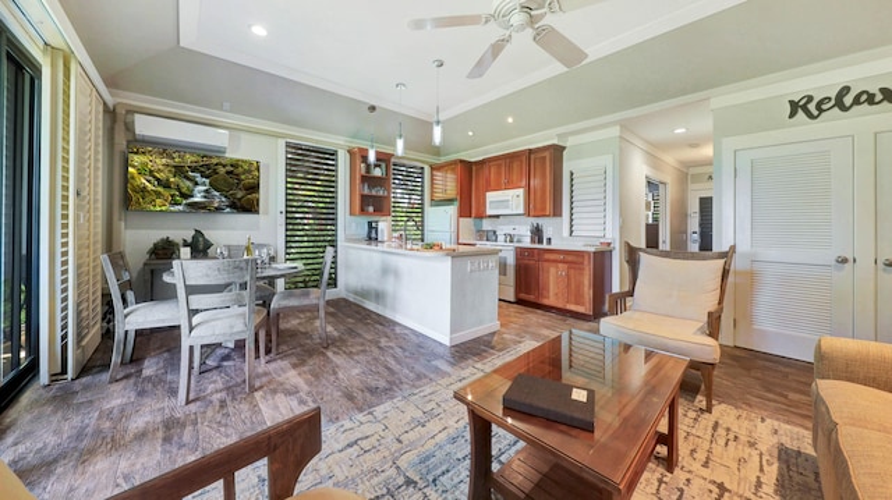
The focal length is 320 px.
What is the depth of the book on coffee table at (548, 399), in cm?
122.7
